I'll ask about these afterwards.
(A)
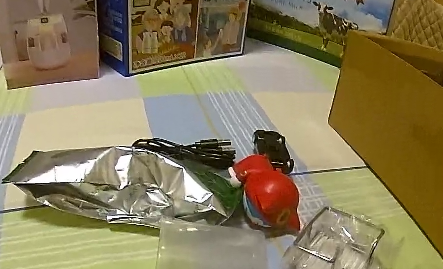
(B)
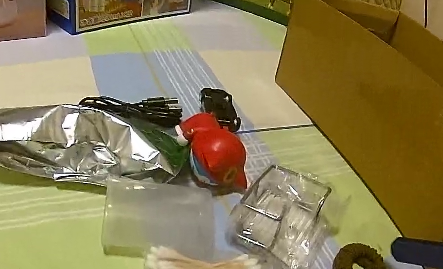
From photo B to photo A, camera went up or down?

up

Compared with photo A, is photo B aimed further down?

yes

